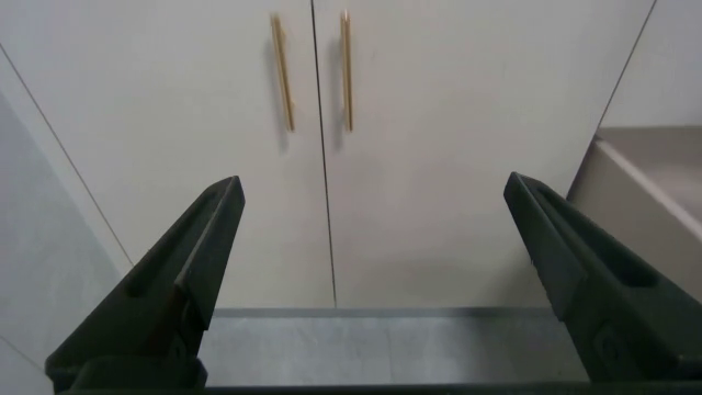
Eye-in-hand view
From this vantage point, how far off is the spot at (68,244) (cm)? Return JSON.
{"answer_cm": 61.6}

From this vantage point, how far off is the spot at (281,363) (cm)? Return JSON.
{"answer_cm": 82.5}

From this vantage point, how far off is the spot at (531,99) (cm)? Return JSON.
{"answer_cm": 49.6}

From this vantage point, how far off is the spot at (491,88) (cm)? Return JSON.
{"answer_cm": 48.7}

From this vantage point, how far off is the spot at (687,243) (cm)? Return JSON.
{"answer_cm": 39.4}

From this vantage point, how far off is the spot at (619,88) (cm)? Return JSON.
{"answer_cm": 48.5}

